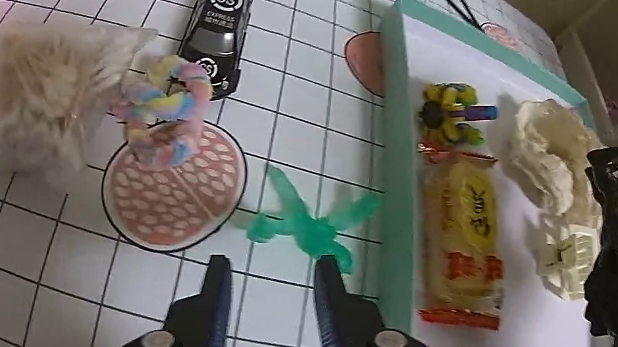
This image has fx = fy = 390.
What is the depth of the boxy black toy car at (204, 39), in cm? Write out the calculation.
Actual size ≈ 3.0 cm
Edge pixels: (184, 36), (242, 46)
Size in pixels = sqrt((242 - 184)^2 + (46 - 36)^2) = 59 px
Depth = focal length * actual size / size in pixels = 390 * 3.0 / 59 = 19.8 cm
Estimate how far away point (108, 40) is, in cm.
16.2
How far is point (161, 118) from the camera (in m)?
0.156
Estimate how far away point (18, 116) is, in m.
0.131
